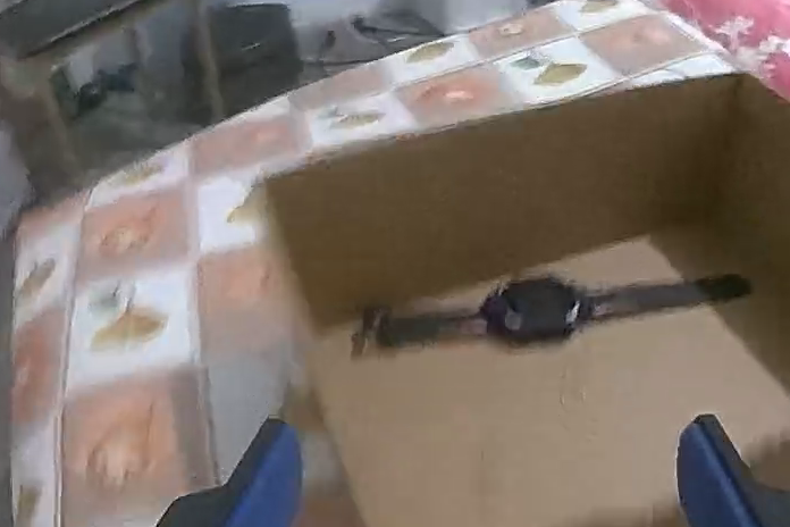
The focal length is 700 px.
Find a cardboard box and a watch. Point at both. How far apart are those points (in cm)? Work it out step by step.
Cardboard box: at (515, 478), depth ≈ 32.3 cm
Watch: at (534, 309), depth ≈ 38.8 cm
Gap across the image ≈ 7.8 cm
Depth gap = 38.8 - 32.3 = 6.5 cm
Straight-line distance = √(gap across the image² + depth gap²) = √(7.8² + 6.5²) = 10.2 cm
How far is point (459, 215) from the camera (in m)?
0.387
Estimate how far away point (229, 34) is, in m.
1.462
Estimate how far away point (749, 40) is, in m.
0.677
